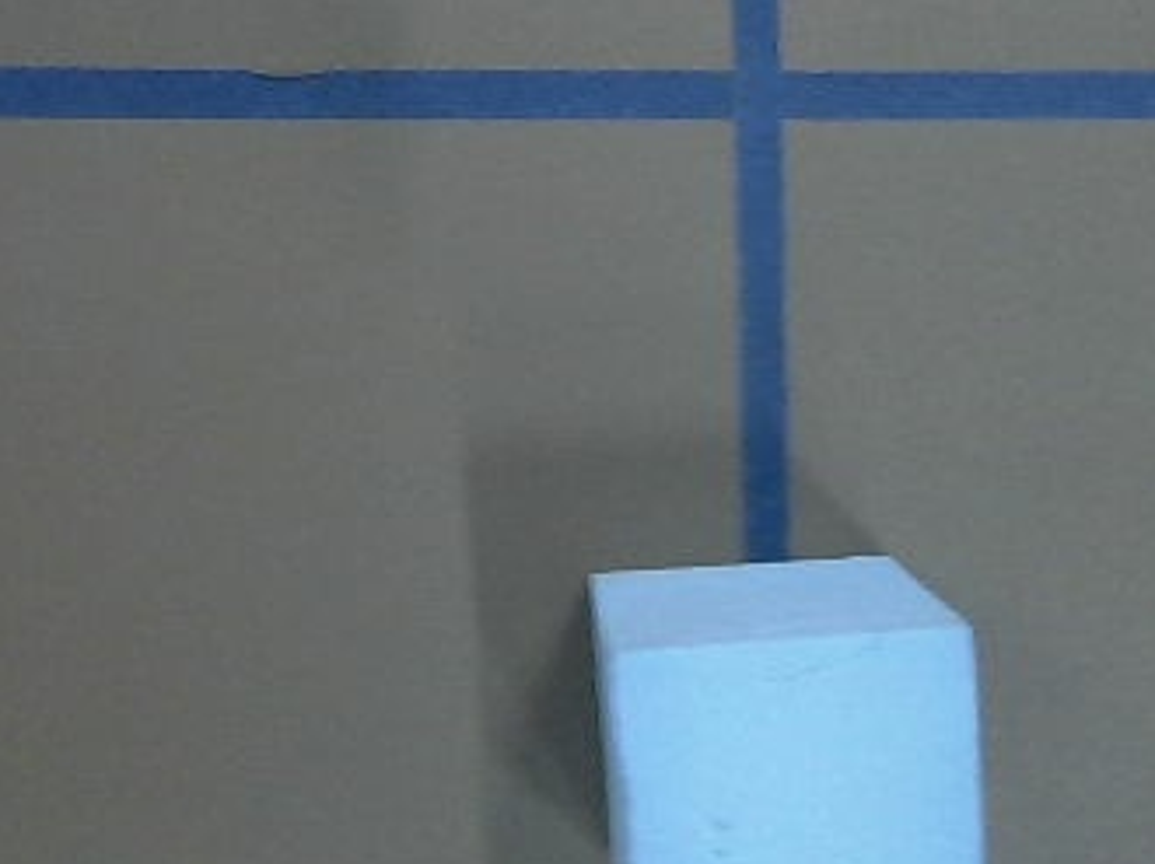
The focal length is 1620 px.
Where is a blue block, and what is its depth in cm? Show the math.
Position in the image: (785, 701)
Endpoints: (610, 791), (977, 764)
Size in pixels = sqrt((977 - 610)^2 + (791 - 764)^2) = 368 px
Physical size ≈ 6.1 cm
Distance from the camera = focal length * physical size / size in pixels = 1620 * 6.1 / 368 = 26.9 cm
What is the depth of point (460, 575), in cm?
32.8
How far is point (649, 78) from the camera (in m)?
0.330
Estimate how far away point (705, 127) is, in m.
0.330
